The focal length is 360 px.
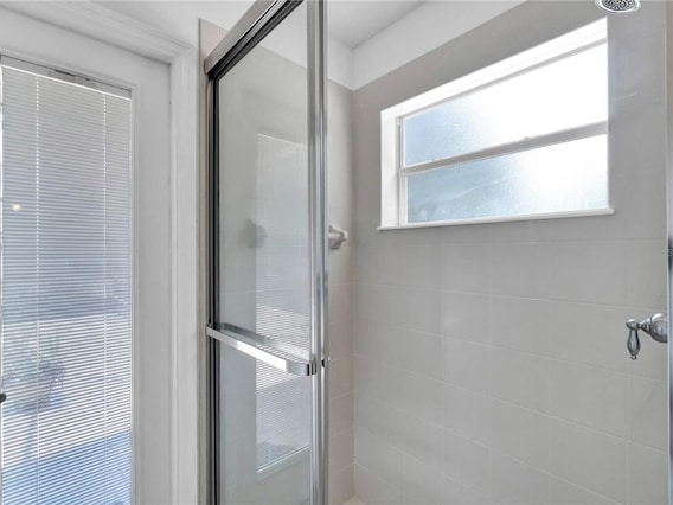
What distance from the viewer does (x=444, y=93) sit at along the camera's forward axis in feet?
5.06

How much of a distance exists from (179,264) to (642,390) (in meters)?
1.40

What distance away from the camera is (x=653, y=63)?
0.94 metres

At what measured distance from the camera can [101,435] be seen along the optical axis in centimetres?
106

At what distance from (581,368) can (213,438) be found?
1193mm

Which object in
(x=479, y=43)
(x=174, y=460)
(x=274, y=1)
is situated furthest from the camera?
(x=479, y=43)

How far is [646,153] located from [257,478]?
55.2 inches

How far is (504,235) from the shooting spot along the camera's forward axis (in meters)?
1.29

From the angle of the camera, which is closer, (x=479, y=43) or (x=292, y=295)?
(x=292, y=295)

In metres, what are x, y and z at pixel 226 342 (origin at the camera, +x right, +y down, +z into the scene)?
(-0.34, 0.27, 1.08)

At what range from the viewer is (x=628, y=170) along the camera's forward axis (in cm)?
102

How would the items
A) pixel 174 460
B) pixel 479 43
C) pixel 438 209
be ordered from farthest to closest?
pixel 438 209 > pixel 479 43 > pixel 174 460

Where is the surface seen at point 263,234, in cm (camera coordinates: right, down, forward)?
(-20, -5, 100)

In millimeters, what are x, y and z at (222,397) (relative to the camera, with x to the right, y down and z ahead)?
(-374, 474, 1160)

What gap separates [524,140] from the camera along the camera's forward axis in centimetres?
132

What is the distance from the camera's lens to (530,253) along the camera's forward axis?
48.1 inches

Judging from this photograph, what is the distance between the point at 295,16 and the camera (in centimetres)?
87

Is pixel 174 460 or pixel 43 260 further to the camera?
pixel 174 460

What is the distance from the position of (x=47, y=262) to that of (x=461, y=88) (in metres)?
1.58

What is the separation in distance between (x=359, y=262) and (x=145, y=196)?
104cm

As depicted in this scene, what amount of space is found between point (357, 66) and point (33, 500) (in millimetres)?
2075

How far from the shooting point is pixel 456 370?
1.44m

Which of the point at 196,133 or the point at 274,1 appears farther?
the point at 196,133
